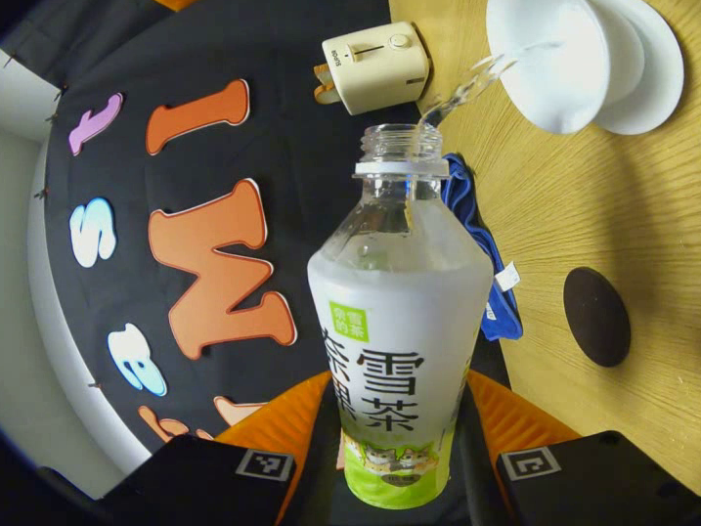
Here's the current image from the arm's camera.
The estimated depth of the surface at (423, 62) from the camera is 35.3 centimeters.
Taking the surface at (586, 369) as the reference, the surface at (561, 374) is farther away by 5.5 centimeters.
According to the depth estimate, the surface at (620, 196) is 12.7 centimeters from the camera.
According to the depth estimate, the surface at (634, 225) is 12.2 centimeters from the camera.
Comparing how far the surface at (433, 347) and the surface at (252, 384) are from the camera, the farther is the surface at (252, 384).
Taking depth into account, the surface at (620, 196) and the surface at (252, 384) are 66.3 centimeters apart.
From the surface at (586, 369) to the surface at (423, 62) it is 48.4 centimeters.
